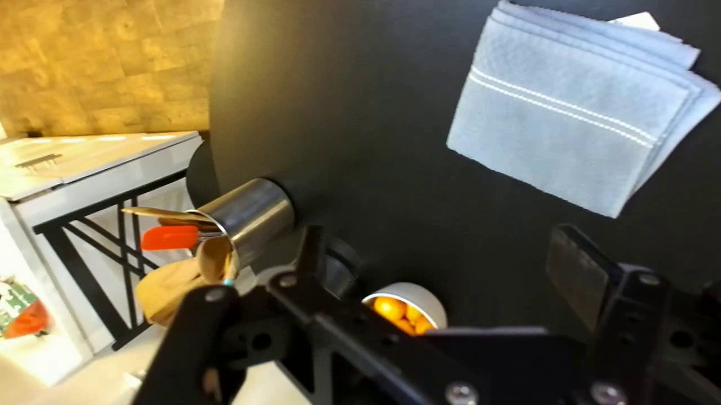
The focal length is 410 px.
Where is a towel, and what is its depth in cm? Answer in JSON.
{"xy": [584, 100], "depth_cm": 43.8}
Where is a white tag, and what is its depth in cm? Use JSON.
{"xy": [639, 20], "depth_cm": 40.6}
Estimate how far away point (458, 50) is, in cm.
50.7
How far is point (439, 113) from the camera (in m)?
0.554
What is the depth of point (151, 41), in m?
2.006
